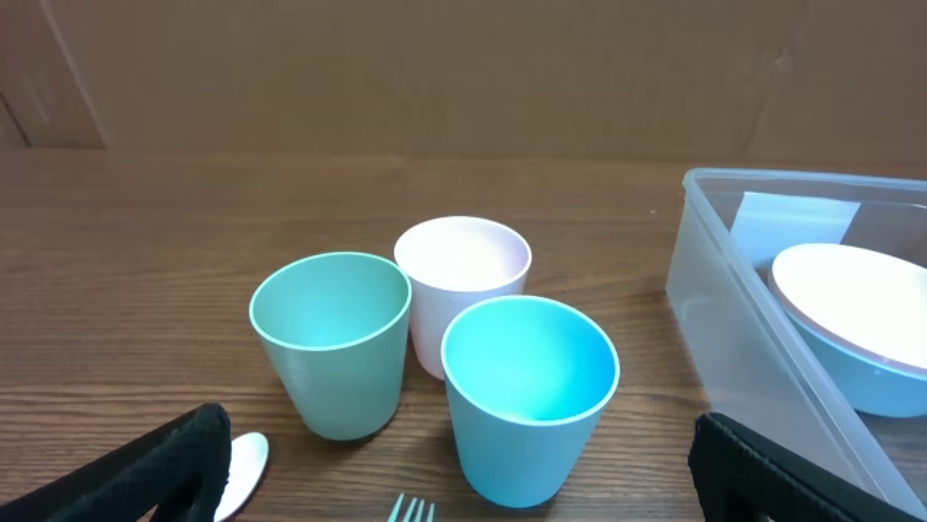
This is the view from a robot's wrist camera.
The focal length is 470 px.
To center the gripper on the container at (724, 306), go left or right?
My answer: right.

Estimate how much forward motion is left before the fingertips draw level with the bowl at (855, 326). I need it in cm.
It's 15.0 centimetres.

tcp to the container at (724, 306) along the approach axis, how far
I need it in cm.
The container at (724, 306) is 15.9 centimetres ahead.

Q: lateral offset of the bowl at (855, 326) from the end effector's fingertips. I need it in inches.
8.7 inches to the right, approximately.

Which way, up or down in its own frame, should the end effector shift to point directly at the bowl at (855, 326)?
To aim directly at the bowl at (855, 326), the end effector must shift, in its own frame, down.

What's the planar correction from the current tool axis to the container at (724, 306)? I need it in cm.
Shift 14.9 centimetres to the right and 6.8 centimetres down.

